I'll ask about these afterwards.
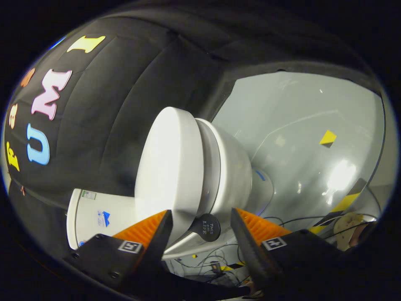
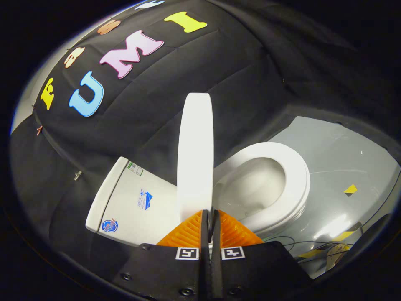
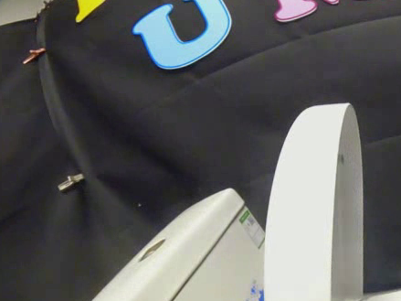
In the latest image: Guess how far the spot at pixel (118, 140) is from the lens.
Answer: Depth: 1.157 meters.
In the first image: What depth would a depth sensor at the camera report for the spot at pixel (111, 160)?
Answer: Somewhere near 0.815 meters.
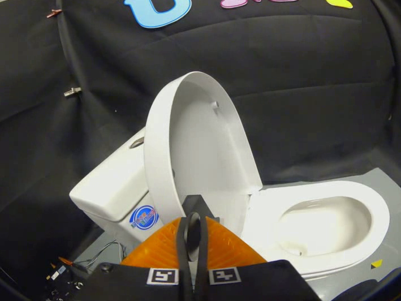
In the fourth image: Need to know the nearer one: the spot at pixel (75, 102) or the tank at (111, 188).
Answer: The tank at (111, 188) is in front.
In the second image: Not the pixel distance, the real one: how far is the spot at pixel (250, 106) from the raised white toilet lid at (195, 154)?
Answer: Around 0.858 meters.
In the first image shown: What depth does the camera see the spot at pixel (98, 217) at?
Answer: I'd estimate 0.331 meters.
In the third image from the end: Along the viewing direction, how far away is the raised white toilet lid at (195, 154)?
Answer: It's about 0.136 meters away.
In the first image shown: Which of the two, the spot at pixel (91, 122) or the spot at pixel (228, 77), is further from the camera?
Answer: The spot at pixel (228, 77), by depth.
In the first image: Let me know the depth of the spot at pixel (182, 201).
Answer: It's 0.150 meters away.
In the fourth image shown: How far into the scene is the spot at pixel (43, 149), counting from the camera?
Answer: Approximately 0.805 meters.
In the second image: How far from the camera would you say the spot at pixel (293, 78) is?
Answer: It's 0.655 meters away.
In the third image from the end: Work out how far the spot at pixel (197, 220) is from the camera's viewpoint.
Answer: Around 0.114 meters.
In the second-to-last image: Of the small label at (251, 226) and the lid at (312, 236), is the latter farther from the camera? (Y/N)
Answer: N
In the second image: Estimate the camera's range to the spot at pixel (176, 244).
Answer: 0.076 meters or so.
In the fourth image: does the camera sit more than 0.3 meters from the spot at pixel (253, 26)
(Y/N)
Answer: Y
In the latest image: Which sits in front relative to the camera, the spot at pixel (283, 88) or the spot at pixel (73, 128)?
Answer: The spot at pixel (283, 88), it seems.
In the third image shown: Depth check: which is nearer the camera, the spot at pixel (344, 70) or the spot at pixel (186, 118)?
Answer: The spot at pixel (344, 70) sits closer.
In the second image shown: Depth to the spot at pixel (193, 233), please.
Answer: The camera is 0.092 meters from the spot at pixel (193, 233).
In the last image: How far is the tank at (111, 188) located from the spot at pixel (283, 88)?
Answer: That's roughly 0.798 meters.
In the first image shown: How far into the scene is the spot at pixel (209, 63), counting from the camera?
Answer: About 0.757 meters from the camera.
